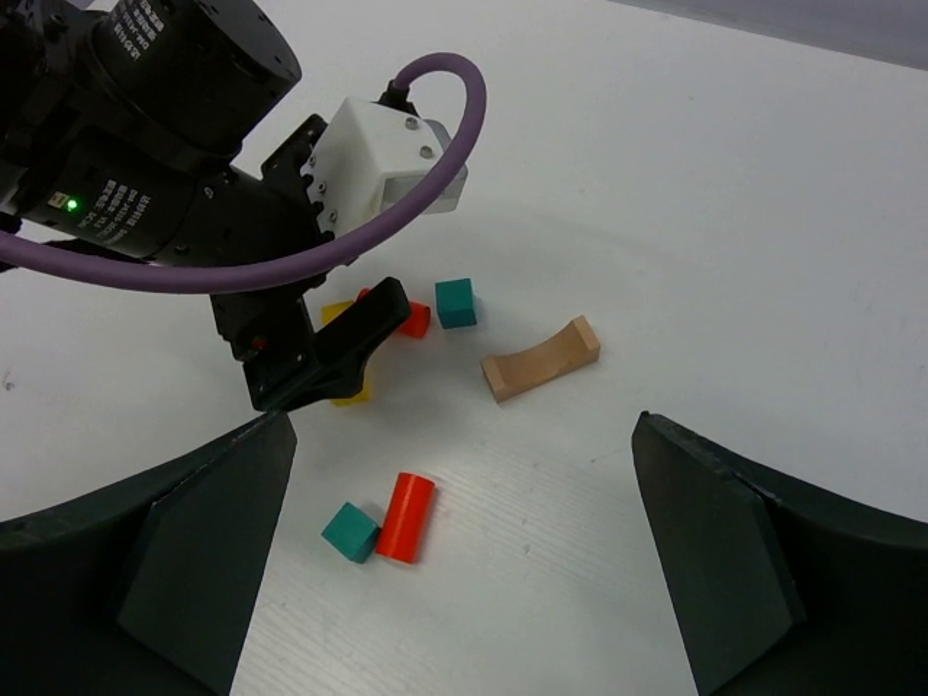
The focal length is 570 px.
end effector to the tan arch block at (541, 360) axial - 16.1 centimeters
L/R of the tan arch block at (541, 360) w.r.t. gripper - right
